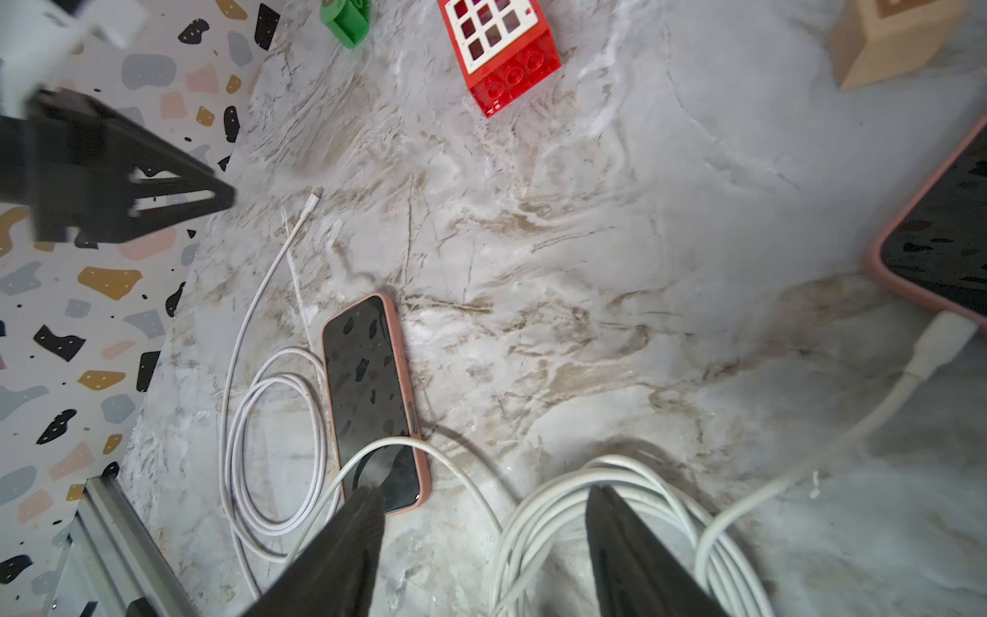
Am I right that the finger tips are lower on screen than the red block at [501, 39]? yes
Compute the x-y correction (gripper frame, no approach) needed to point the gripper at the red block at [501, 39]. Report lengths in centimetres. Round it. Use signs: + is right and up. (+1, +13)
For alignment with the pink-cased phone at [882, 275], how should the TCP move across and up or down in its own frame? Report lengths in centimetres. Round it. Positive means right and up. (+17, +3)
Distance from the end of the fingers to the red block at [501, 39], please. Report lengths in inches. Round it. 10
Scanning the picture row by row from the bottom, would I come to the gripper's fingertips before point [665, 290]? yes
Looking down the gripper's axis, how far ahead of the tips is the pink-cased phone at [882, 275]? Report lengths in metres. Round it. 0.08
